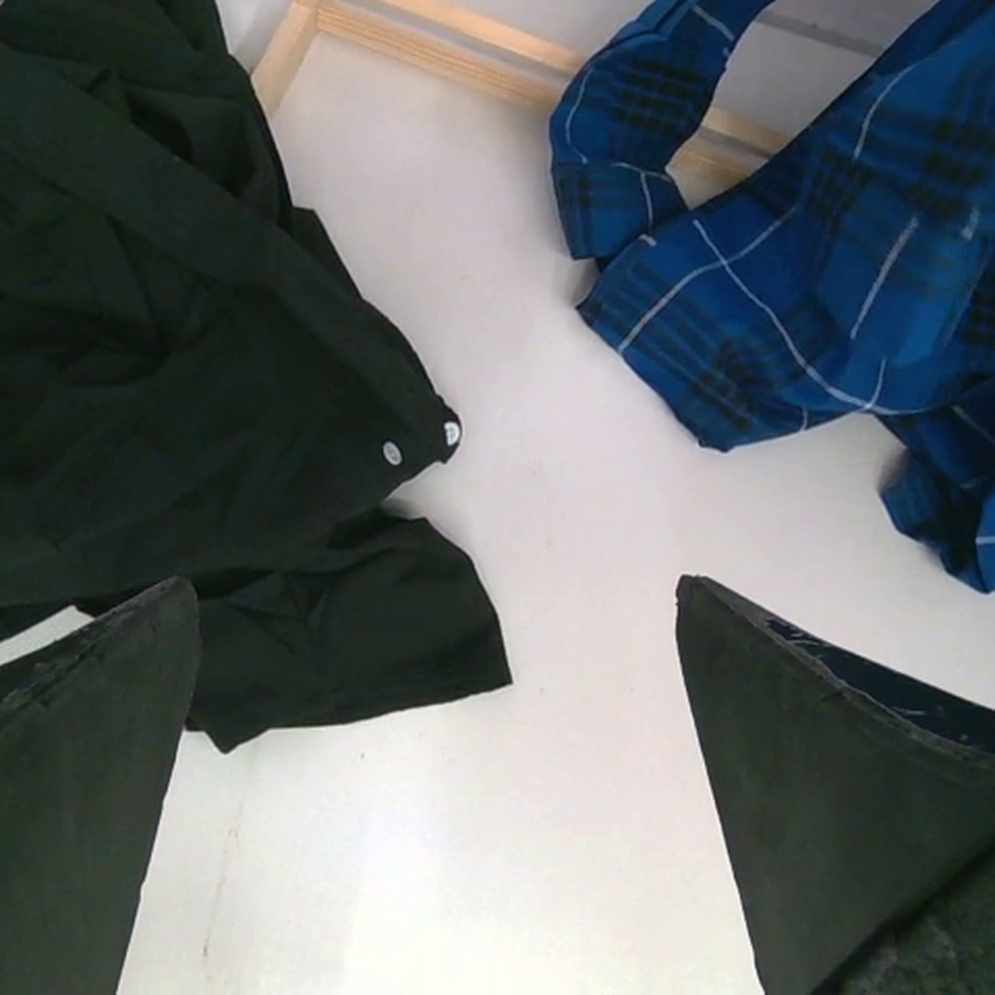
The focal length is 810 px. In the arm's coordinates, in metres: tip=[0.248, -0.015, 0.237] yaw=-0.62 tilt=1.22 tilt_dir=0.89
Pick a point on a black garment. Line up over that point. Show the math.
Black garment: at (48, 394)
Going straight down, the gripper lands at: (358, 706)
Gap right in the image ≈ -0.121 m
Gap up in the image ≈ 0.102 m
Image right, in the arm's axes = (cos(yaw), sin(yaw)) = (cos(-0.62), sin(-0.62)) = (0.814, -0.581)
Image up, in the arm's axes = (-sin(yaw), cos(yaw)) = (0.581, 0.814)
Move = gap right · image right + gap up · image up = -0.121 · (0.814, -0.581) + 0.102 · (0.581, 0.814) = (-0.039, 0.153) m
Target = tip + move = (0.248, -0.015) + (-0.039, 0.153) = (0.209, 0.138) m
Distance to move = √((-0.039)² + 0.153²) = 0.158 m
Already lined up (within 0.02 m)? 0.158 ≥ 0.02, so no
